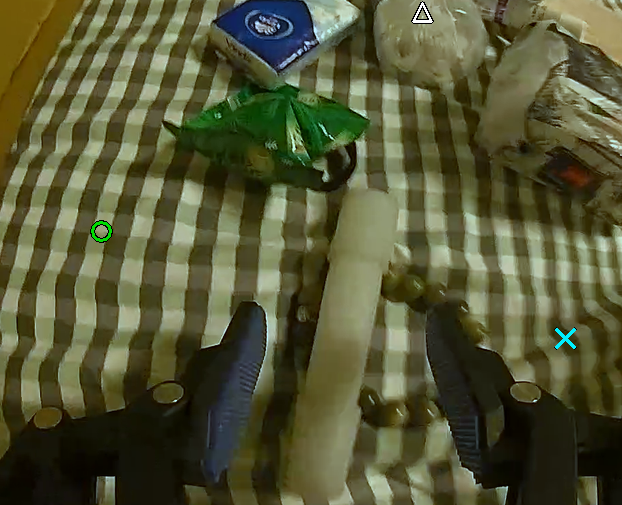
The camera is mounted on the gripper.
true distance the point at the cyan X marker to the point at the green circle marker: 0.214 metres
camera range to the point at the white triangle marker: 0.186 metres
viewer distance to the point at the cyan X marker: 0.170 metres
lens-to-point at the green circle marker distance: 0.164 metres
